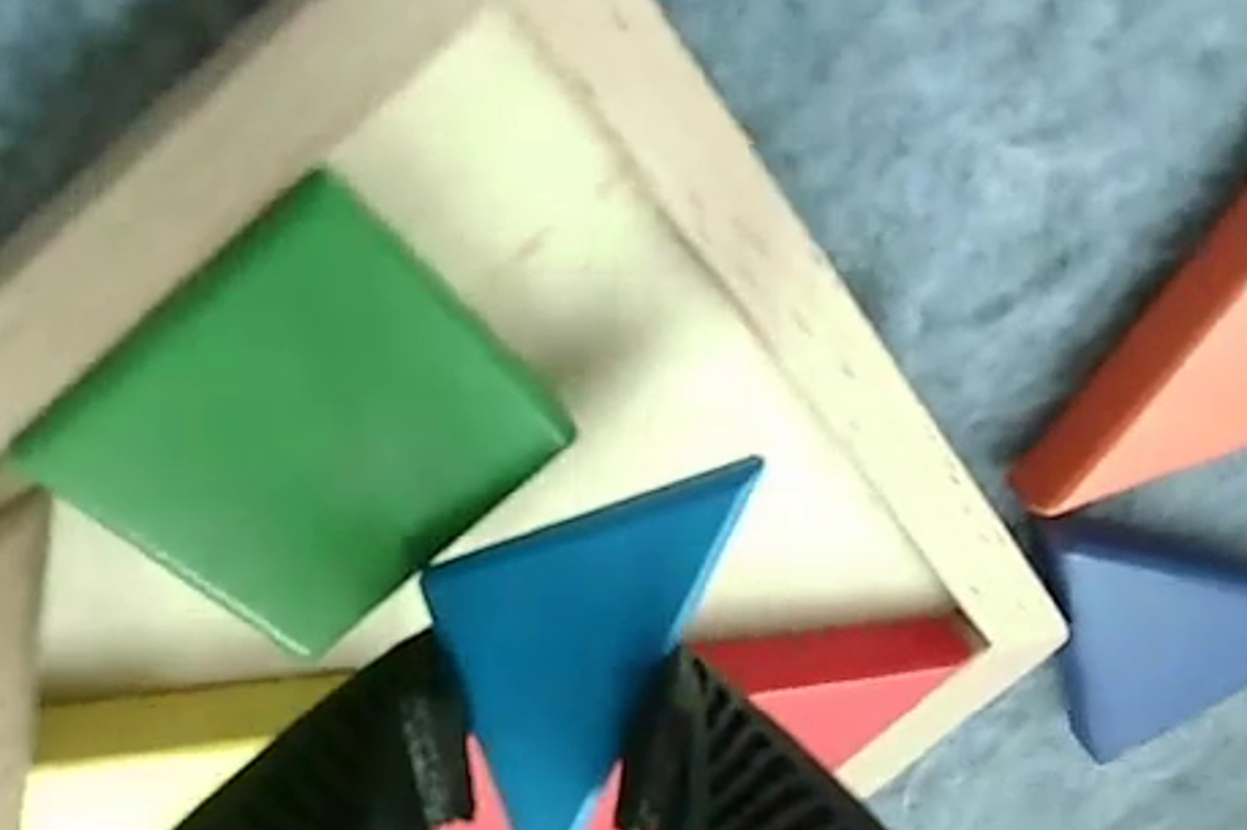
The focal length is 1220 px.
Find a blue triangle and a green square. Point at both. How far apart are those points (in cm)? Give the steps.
Blue triangle: pixel (589, 597), depth ≈ 11.0 cm
Green square: pixel (289, 436), depth ≈ 10.1 cm
Gap in the image plane ≈ 2.8 cm
Depth gap = 11.0 − 10.1 = 0.9 cm
Distance = √(gap in the image plane² + depth gap²) = √(2.8² + 0.9²) = 2.9 cm
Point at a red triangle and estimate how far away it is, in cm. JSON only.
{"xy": [820, 678], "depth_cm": 14.2}
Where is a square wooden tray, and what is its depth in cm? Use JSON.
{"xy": [766, 259], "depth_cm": 11.2}
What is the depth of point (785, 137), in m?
0.115
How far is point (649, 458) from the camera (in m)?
0.127
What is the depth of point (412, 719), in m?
0.106
